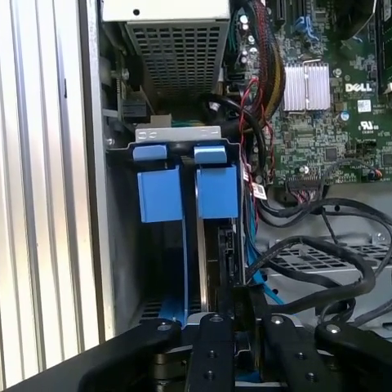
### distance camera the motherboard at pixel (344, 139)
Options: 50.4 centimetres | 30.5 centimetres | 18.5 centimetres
30.5 centimetres

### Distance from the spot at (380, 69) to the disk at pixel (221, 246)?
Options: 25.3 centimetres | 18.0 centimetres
25.3 centimetres

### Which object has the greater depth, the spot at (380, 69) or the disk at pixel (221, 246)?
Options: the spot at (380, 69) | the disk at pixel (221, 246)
the spot at (380, 69)

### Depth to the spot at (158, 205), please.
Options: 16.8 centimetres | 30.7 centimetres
16.8 centimetres

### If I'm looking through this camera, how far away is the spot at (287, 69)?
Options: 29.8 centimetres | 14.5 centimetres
29.8 centimetres

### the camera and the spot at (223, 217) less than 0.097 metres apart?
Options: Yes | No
No

